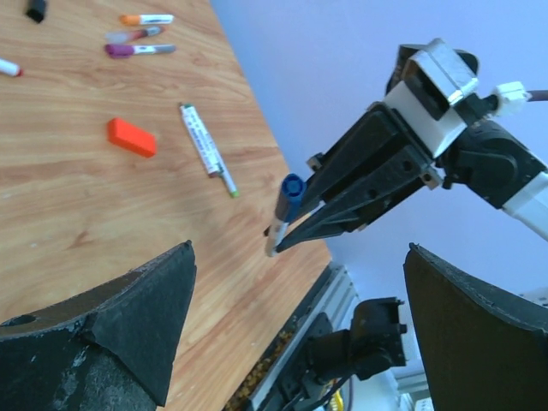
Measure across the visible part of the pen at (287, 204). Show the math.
Physical size ≈ 6.4 cm
Opposite edges: (271, 256), (297, 175)
Size in the image = √((297 - 271)² + (256 - 175)²) = 85 px
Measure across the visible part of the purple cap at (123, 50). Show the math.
Physical size ≈ 3.4 cm
Opposite edges: (105, 50), (134, 50)
Size in the image = 134 - 105 = 29 px
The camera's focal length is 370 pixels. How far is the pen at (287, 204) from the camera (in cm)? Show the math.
Distance = focal length × physical size / size in the image = 370 × 6.4 / 85 = 27.9 cm
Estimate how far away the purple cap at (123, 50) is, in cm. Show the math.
Distance = focal length × physical size / size in the image = 370 × 3.4 / 29 = 43.4 cm
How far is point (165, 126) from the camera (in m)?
0.465
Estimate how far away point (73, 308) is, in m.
0.083
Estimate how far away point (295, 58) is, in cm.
77.6
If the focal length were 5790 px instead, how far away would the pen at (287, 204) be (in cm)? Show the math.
Distance = focal length × physical size / size in the image = 5790 × 6.4 / 85 = 436.0 cm
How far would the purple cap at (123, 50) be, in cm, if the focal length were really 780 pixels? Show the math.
Distance = focal length × physical size / size in the image = 780 × 3.4 / 29 = 91.4 cm
